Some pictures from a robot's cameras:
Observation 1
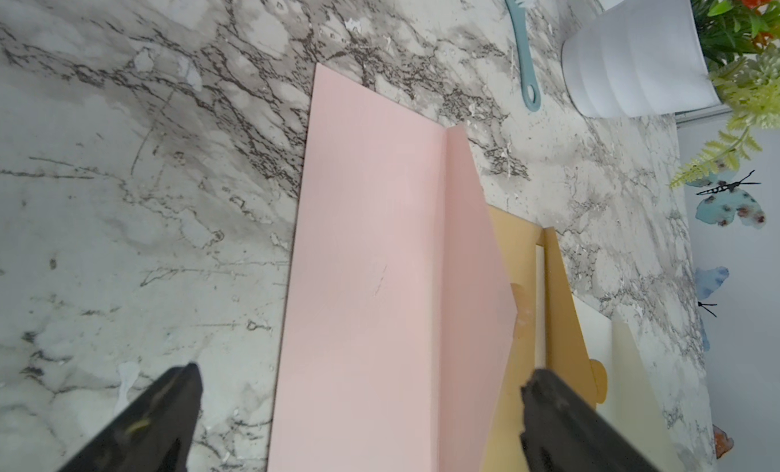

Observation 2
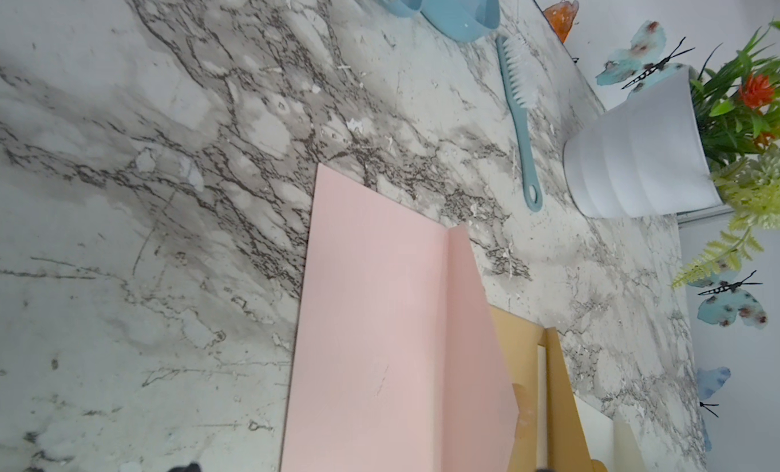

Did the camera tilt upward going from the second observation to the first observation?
no
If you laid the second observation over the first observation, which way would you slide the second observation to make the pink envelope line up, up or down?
up
